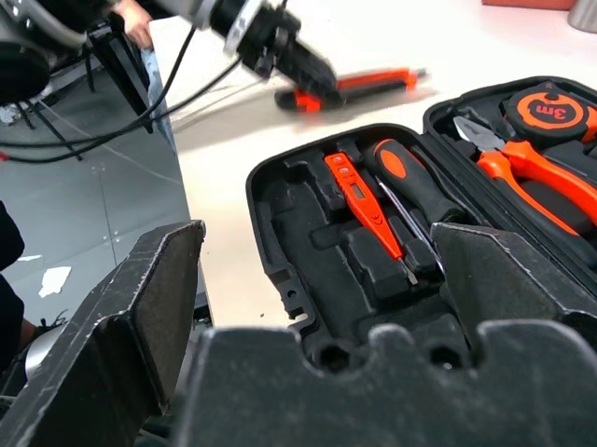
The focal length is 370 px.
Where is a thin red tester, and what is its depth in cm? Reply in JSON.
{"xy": [364, 200], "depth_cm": 25.4}
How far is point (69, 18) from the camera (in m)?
0.277
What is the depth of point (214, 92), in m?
0.421
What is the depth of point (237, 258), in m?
0.260
